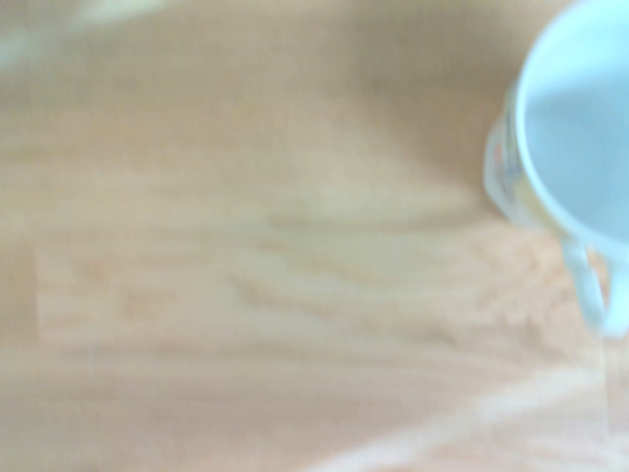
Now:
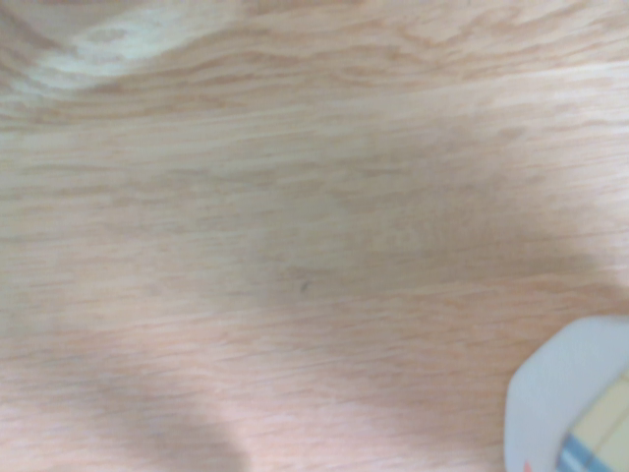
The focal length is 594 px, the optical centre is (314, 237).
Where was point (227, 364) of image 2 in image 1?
[327, 129]
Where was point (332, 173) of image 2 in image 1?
[395, 26]
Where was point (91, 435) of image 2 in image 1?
[247, 162]
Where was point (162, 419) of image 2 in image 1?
[288, 157]
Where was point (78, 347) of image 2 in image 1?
[243, 111]
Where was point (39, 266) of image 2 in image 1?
[226, 64]
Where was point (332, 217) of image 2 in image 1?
[393, 51]
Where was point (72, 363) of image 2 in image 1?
[239, 120]
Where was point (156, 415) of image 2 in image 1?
[285, 154]
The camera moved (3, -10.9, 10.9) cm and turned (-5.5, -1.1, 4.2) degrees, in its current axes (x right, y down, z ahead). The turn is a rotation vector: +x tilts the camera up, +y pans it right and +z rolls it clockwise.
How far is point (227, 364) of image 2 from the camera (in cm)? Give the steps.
Same point in image 1: (327, 129)
Lens distortion: small
Without the rotation = (327, 129) rotated by (5.5, 1.1, -4.2) degrees = (329, 68)
Shift in y = 68 - 364 = -296 px
Pixels from centre = 68 - 237 = -169 px
Depth = (focal length · move down - pixels from centre · move ahead) / shift = (594 · (-10.9) - (-169) · 10.9) / (-296) = (-6474.6 - (-1842.1)) / (-296) = -4632.5 / (-296) = 15.7 cm
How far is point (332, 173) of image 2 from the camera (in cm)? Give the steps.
Same point in image 1: (395, 26)
Lens distortion: small
Without the rotation = (395, 26) rotated by (5.5, 1.1, -4.2) degrees = (392, -47)
Shift in y = -47 - 173 = -220 px
Pixels from centre = -47 - 237 = -284 px
Depth = (focal length · move down - pixels from centre · move ahead) / shift = (594 · (-10.9) - (-284) · 10.9) / (-220) = (-6474.6 - (-3095.6)) / (-220) = -3379 / (-220) = 15.4 cm
